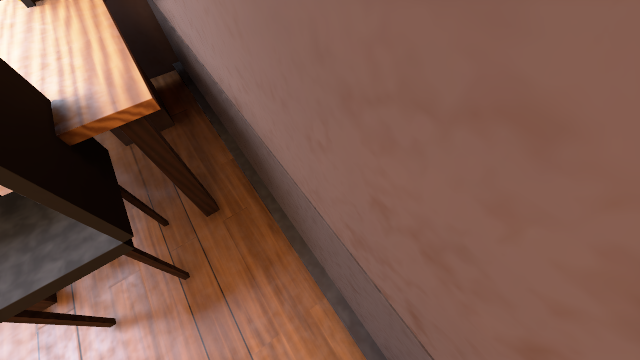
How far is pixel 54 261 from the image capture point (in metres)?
0.637

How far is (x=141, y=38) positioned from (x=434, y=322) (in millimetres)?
2204

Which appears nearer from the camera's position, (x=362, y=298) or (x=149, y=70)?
(x=362, y=298)

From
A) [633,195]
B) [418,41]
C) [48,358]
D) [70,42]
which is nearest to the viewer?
[633,195]

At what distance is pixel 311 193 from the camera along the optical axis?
1.889 ft

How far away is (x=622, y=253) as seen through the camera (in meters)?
0.121

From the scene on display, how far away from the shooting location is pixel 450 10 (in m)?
0.130

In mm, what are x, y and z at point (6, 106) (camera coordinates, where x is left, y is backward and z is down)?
(624, -487, -146)

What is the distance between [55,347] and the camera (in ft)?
3.052

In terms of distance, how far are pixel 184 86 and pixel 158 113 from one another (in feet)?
1.428

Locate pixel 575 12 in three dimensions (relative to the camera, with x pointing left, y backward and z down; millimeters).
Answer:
(-98, -94, -65)

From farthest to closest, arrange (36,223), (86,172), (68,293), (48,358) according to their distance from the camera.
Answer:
(68,293) → (48,358) → (36,223) → (86,172)

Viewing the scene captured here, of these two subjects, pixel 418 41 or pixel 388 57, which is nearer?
pixel 418 41

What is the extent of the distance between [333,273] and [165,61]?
1.945 metres

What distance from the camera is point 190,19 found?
723 mm

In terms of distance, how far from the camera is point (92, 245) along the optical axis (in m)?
0.658

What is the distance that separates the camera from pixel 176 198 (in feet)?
4.176

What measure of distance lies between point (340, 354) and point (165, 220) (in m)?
0.968

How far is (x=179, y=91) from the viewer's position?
175.1 cm

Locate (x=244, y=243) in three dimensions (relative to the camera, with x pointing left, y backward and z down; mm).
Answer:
(350, -1135, 294)

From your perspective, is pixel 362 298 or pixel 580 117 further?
pixel 362 298

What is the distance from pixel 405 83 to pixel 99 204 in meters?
0.744

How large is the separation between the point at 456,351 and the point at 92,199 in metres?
0.796
